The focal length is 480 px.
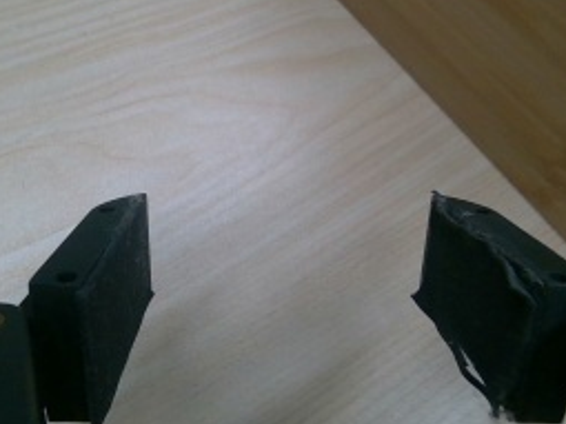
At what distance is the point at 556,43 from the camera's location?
0.405 ft

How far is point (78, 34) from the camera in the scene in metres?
0.15

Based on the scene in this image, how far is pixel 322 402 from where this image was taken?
4.44 inches

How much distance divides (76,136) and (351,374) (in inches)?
3.91

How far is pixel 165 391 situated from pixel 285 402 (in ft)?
0.09

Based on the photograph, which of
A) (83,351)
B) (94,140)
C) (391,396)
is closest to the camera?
(83,351)

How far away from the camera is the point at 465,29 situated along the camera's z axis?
0.14 metres

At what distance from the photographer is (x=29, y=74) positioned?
144mm

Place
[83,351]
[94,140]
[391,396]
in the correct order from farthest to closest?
[94,140] > [391,396] > [83,351]

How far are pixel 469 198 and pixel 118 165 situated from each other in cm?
10.3

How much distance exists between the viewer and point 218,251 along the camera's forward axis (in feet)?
0.41

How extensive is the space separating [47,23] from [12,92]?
0.03 meters

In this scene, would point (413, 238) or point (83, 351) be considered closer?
point (83, 351)

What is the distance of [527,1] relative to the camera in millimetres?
125

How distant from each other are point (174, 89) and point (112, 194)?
4.2 cm

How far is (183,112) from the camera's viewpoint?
14.6 centimetres

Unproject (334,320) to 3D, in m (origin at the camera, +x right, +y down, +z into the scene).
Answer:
(0.013, 0.027, 0.123)

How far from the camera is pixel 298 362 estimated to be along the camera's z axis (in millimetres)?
116

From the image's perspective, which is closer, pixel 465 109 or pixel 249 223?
pixel 249 223

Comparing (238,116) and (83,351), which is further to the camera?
(238,116)

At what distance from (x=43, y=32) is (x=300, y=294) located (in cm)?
11.9

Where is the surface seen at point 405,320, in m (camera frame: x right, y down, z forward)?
(0.031, 0.028, 0.126)

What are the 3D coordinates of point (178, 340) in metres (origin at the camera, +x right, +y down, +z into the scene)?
(-0.025, 0.031, 0.114)
